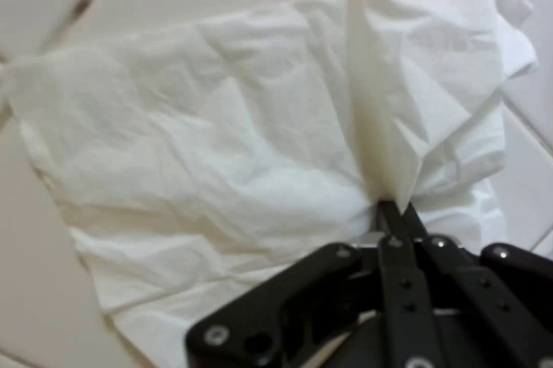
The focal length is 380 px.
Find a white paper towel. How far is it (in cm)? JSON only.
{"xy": [226, 129], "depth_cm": 15.2}
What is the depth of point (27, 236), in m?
0.150
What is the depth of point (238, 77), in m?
0.148
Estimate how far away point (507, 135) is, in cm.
17.4
